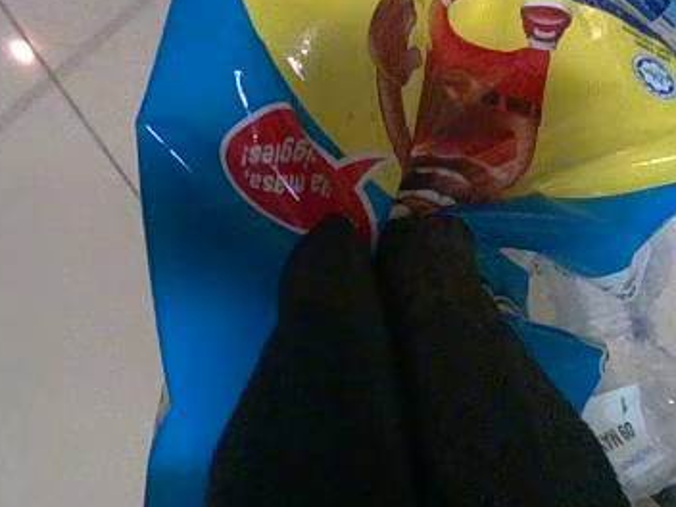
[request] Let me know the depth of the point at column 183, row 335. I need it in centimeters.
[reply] 10.2 cm
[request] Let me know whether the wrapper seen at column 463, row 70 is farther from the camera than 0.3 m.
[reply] No
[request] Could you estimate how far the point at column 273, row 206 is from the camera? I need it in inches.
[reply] 4.0 in
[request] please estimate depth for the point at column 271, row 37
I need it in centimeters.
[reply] 9.7 cm
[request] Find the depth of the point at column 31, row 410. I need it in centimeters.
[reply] 65.5 cm
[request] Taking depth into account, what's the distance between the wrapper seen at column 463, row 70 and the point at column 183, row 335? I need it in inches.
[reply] 2.1 in
